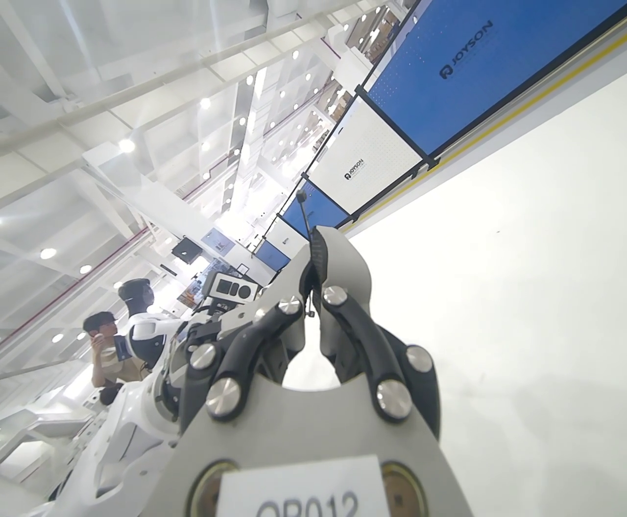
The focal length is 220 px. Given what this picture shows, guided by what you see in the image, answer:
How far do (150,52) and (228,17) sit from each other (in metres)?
1.307

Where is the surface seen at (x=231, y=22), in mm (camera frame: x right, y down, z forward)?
(-1398, -3264, 3235)

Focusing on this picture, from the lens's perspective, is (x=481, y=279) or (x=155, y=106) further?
(x=155, y=106)

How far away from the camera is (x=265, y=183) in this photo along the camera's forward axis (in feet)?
18.609

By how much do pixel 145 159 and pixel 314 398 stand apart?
4444 mm

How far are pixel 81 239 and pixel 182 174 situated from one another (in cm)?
183.4

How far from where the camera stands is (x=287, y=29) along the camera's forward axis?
3.973m

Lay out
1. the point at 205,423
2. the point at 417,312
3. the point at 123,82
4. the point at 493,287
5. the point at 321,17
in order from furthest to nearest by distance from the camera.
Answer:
the point at 321,17
the point at 123,82
the point at 417,312
the point at 493,287
the point at 205,423

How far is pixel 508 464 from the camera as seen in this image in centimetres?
14.2

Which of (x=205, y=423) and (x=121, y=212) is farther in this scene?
(x=121, y=212)

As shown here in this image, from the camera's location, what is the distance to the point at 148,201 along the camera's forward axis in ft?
9.598

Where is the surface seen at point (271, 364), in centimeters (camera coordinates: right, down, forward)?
(-2.0, 4.4, 7.9)

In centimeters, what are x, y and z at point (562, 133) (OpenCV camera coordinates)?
(32.1, -14.8, 29.6)

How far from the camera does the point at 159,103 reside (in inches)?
107.35

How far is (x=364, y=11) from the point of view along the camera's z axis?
491.7 cm

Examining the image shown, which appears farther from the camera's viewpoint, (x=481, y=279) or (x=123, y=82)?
(x=123, y=82)

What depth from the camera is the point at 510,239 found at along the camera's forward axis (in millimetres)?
255

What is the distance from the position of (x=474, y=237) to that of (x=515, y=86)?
73.36 inches

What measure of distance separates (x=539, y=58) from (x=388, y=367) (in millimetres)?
2110

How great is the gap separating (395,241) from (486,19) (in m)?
1.746

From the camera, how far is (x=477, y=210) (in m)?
0.333

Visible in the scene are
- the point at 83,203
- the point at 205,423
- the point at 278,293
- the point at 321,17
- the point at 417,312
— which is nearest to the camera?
the point at 205,423

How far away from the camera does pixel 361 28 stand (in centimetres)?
505.6
